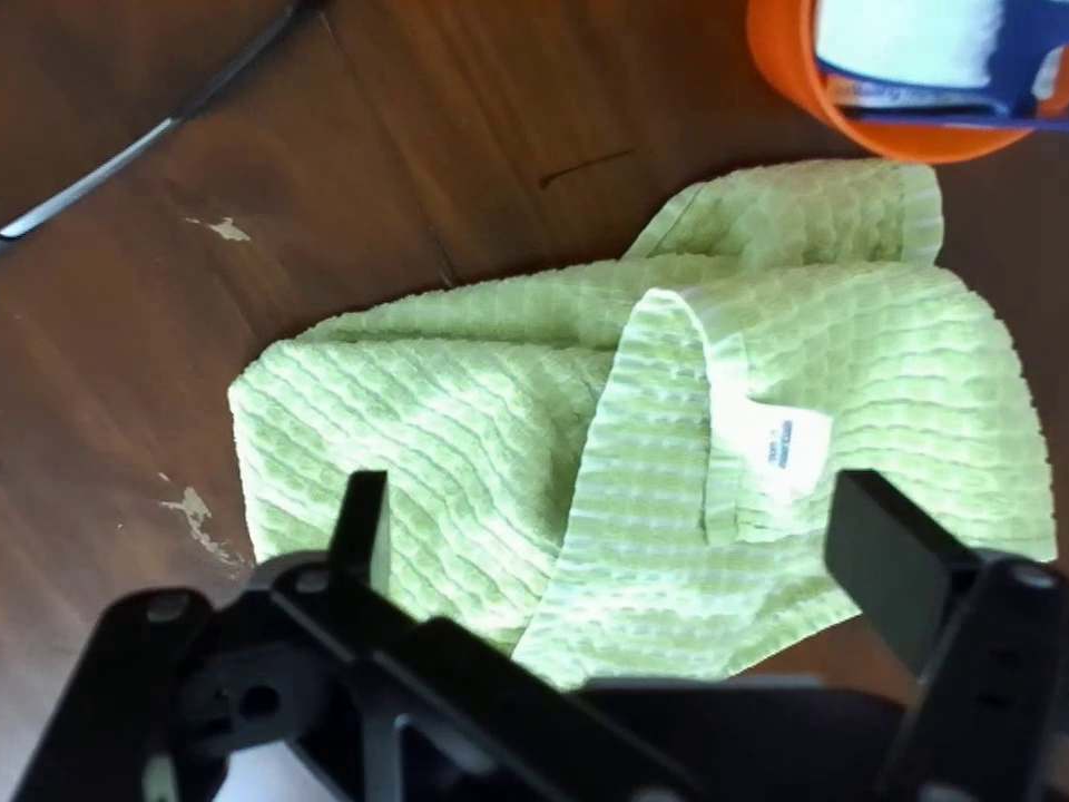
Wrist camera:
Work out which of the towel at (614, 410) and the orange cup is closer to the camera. The orange cup.
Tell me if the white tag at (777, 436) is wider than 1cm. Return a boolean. True
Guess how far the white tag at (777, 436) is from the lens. 24.1cm.
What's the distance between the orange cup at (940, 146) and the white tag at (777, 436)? 8.7cm.
